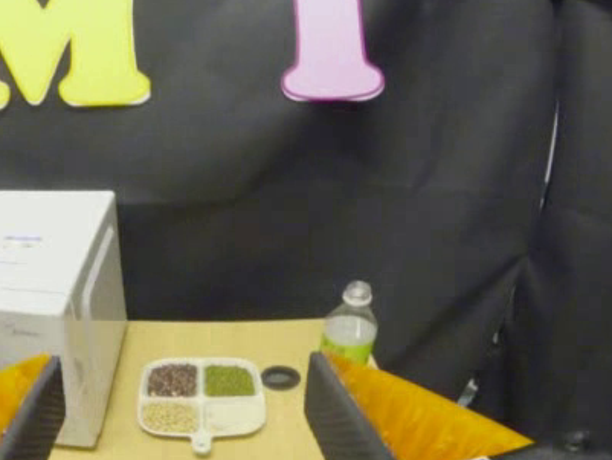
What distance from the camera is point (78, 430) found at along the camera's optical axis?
0.450 metres

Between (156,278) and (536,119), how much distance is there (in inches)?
30.72

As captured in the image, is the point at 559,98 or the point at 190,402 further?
the point at 559,98

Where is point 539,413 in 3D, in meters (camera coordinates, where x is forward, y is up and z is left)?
(0.926, -0.460, -0.546)

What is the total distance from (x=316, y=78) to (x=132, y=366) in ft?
1.855

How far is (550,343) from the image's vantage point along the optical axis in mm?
917

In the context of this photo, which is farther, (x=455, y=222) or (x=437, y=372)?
(x=437, y=372)

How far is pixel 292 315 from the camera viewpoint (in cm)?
93.6

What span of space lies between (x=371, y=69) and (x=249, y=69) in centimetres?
19.9

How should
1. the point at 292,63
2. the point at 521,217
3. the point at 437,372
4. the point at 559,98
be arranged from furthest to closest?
1. the point at 437,372
2. the point at 521,217
3. the point at 559,98
4. the point at 292,63

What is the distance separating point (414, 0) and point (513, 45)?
216 millimetres

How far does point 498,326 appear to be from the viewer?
106.1 centimetres

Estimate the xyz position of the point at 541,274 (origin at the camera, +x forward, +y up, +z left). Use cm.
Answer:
(94.2, -11.5, -50.1)

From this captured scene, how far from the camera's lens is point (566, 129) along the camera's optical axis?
821mm

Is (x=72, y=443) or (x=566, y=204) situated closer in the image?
(x=72, y=443)

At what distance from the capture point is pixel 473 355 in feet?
3.574

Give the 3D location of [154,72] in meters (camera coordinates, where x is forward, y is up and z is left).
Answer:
(0.700, 0.278, 0.228)

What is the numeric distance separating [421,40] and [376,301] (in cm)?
54.7

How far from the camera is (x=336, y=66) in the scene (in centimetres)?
73.9

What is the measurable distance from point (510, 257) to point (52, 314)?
0.883 meters

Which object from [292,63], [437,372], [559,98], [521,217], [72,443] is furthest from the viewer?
[437,372]

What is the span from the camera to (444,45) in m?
0.756

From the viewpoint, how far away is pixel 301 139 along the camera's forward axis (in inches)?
30.64
